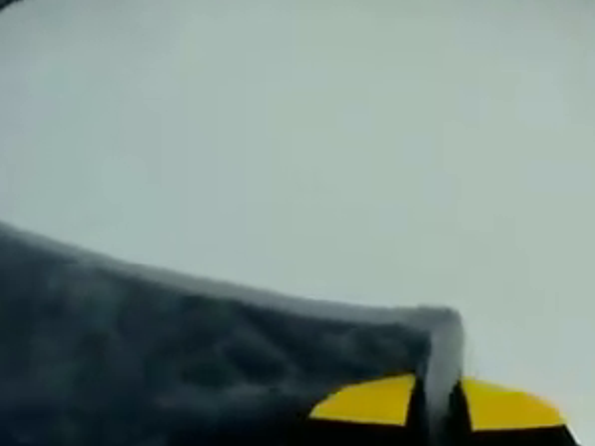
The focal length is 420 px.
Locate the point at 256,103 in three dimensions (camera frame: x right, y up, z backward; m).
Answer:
(-0.029, 0.075, -0.265)

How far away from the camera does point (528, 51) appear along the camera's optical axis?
31.7 cm

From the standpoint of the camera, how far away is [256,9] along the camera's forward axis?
43.0cm

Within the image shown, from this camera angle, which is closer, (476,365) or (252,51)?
(476,365)

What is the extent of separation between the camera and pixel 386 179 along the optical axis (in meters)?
0.200

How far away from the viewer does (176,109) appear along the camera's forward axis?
26.9 cm

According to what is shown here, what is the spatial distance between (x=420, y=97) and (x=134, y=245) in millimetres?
193

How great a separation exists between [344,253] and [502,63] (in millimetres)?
238

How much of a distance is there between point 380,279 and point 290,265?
36 millimetres

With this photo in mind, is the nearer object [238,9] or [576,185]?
[576,185]

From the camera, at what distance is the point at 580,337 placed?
12.5 cm

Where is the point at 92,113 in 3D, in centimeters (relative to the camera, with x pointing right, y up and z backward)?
(-15.6, 7.3, -28.0)

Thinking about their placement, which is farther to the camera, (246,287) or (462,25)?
(462,25)

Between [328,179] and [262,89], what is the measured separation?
4.30 inches

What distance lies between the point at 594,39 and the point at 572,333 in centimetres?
41.1

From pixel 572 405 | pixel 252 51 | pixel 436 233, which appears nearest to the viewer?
pixel 572 405

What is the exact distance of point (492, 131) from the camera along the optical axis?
0.224 meters

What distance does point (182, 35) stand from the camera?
0.384 m

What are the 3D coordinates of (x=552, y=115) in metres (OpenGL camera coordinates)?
(0.164, 0.071, -0.235)

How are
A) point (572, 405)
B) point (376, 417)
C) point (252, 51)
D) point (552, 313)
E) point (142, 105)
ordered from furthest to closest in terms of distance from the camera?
point (252, 51) → point (142, 105) → point (552, 313) → point (572, 405) → point (376, 417)

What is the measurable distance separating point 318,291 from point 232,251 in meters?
0.041

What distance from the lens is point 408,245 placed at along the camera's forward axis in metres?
0.169

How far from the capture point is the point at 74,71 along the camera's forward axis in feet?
1.148
